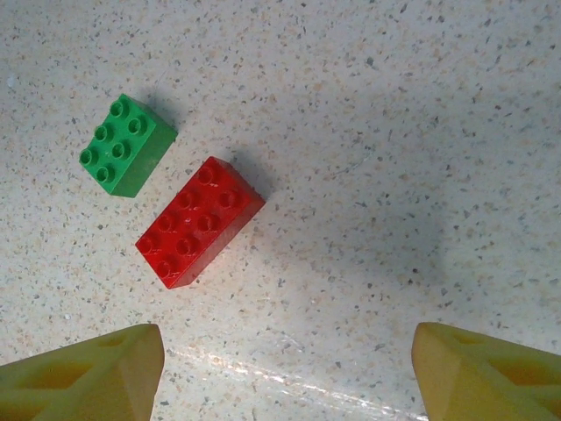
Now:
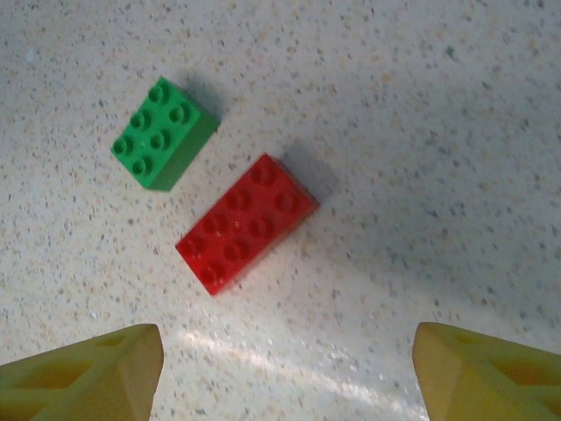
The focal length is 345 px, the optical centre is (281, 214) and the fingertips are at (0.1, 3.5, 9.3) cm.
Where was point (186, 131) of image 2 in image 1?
[144, 140]
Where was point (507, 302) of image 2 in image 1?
[429, 281]
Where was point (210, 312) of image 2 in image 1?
[172, 307]
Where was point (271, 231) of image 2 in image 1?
[217, 224]
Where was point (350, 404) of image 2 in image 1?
[298, 387]
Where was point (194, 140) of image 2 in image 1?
[154, 149]
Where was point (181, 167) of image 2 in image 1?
[141, 173]
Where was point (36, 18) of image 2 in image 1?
[17, 48]
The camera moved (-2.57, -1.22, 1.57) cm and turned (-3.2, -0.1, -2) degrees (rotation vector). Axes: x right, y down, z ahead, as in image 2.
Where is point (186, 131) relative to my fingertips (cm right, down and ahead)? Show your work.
Same point in image 1: (144, 140)
Lens distortion: small
Corrected for the turn = (144, 140) rotated by (3.2, 0.1, 2) degrees = (146, 115)
Shift in x = 146 - 186 = -40 px
Pixels from centre = 146 - 281 = -135 px
Depth = (focal length × move right - pixels from centre × move ahead) / shift = (345 × (-2.57) - (-135) × 1.57) / (-40) = (-886.65 - (-211.95)) / (-40) = -674.7 / (-40) = 16.9 cm
Right of the camera = (x - centre x) × depth / focal length = (186 - 281) × 16.9 / 345 = -4.7 cm
Down from the camera = (y - centre y) × depth / focal length = (131 - 214) × 16.9 / 345 = -4.1 cm
From the fingertips = (right, down, depth) - fingertips = (-4.7, -4.1, 16.9) - (0.1, 3.5, 9.3) = (-4.8, -7.6, 7.6) cm
Between the fingers? no
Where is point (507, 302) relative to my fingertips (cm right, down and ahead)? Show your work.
Same point in image 1: (429, 281)
Lens distortion: small
Corrected for the turn = (429, 281) rotated by (3.2, 0.1, 2) degrees = (426, 266)
Shift in x = 426 - 507 = -81 px
Pixels from centre = 426 - 281 = 145 px
Depth = (focal length × move right - pixels from centre × move ahead) / shift = (345 × (-2.57) - 145 × 1.57) / (-81) = (-886.65 - 227.65) / (-81) = -1114.3 / (-81) = 13.8 cm
Right of the camera ≈ 9.2 cm
Down from the camera ≈ 3.6 cm
From the fingertips = (right, down, depth) - fingertips = (9.2, 3.6, 13.8) - (0.1, 3.5, 9.3) = (9.1, 0.1, 4.5) cm
Between the fingers? no
